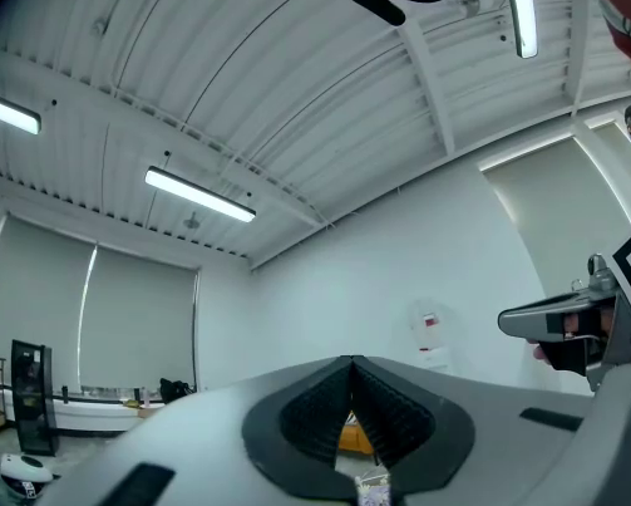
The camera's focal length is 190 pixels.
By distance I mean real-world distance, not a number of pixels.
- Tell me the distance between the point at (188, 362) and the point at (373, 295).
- 2.93 m
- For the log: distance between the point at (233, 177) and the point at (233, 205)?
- 0.28 m
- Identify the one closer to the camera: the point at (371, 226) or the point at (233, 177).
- the point at (233, 177)
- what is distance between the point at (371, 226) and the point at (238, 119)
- 1.81 m
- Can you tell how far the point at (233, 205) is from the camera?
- 1.94 m
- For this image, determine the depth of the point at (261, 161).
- 2.02 m
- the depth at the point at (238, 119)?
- 1.53 m
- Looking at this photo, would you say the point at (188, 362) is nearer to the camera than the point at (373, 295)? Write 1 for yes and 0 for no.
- 0
